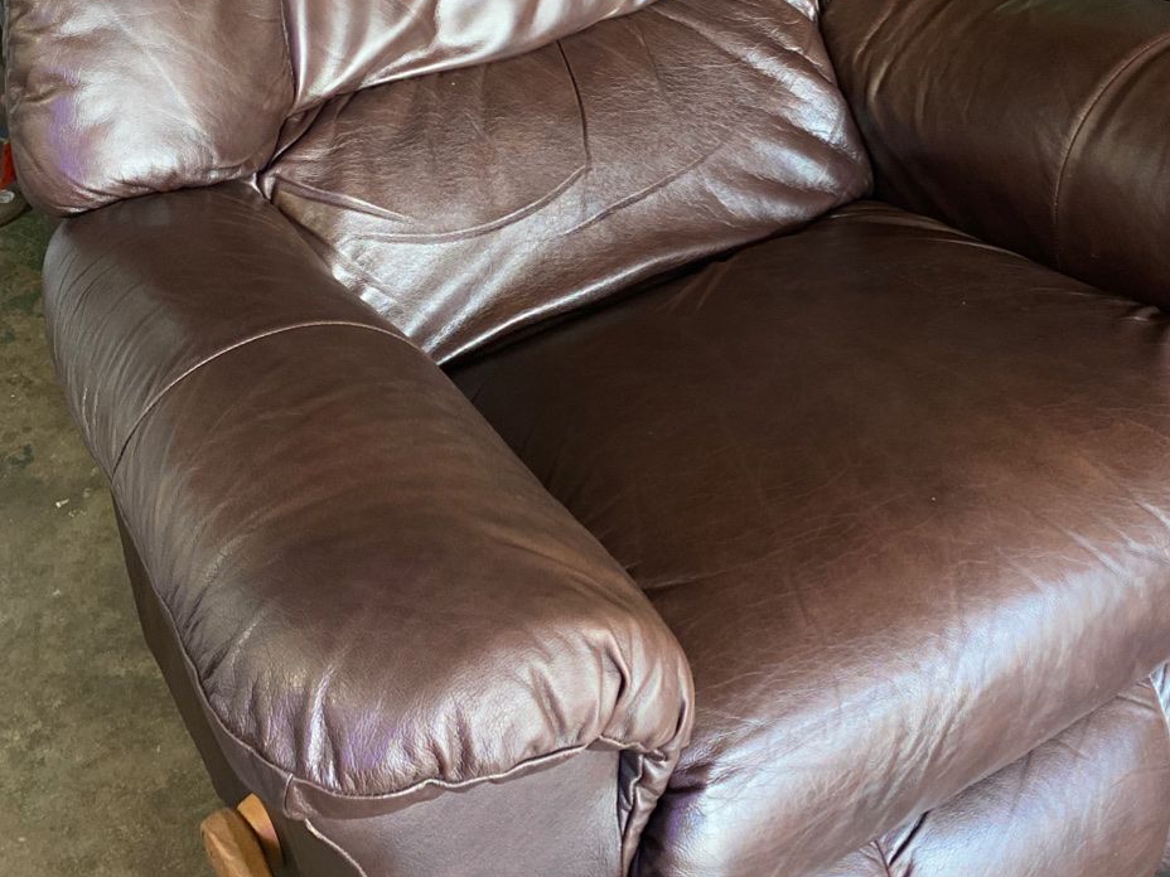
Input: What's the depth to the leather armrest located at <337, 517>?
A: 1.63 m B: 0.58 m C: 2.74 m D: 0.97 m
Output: A
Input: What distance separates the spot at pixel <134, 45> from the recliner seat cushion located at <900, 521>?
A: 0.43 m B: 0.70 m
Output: B
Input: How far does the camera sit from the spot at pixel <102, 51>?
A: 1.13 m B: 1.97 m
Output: B
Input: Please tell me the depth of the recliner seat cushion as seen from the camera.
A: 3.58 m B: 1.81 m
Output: B
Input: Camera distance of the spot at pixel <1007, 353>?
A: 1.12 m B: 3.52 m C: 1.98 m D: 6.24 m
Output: C
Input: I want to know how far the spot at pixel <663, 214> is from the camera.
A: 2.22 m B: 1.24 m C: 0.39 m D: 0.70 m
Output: A
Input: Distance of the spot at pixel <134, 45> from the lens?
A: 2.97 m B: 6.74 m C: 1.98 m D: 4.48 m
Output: C
